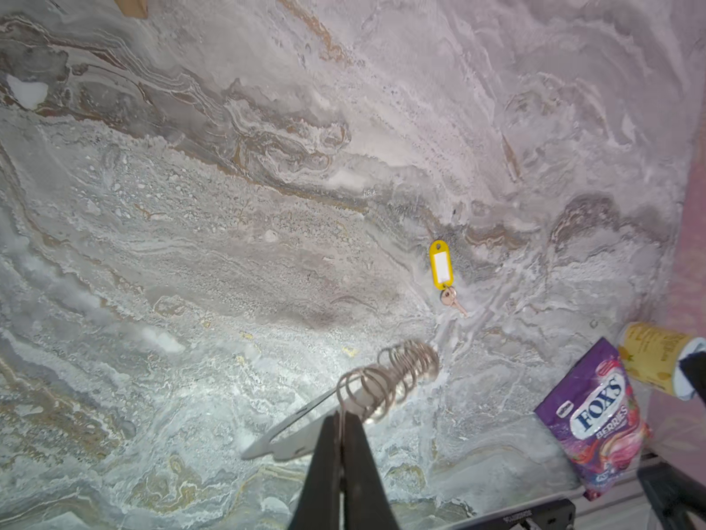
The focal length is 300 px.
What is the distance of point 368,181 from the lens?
273 mm

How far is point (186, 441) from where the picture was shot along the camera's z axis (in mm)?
248

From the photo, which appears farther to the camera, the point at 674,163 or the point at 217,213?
the point at 674,163

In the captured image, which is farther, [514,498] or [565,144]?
[514,498]

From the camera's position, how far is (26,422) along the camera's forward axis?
208mm

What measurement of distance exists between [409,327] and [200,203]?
8.67 inches

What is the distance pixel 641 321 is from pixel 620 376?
97 mm

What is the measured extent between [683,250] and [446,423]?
436 mm

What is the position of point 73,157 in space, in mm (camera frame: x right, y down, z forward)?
(-194, -70, 198)

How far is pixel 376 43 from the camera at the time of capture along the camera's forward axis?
259 mm

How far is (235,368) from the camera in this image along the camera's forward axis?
253 millimetres

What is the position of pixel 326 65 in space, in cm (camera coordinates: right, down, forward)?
(-2.3, -15.7, 24.7)

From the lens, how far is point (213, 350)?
0.246 metres

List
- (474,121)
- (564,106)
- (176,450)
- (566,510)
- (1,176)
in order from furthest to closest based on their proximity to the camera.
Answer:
(566,510), (564,106), (474,121), (176,450), (1,176)

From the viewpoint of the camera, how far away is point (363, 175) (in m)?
0.271

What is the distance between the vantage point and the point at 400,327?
11.97 inches

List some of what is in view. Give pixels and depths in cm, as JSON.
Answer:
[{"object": "yellow can", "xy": [652, 357], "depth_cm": 38.5}, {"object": "purple candy bag", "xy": [596, 414], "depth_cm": 38.6}]

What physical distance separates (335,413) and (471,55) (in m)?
0.330
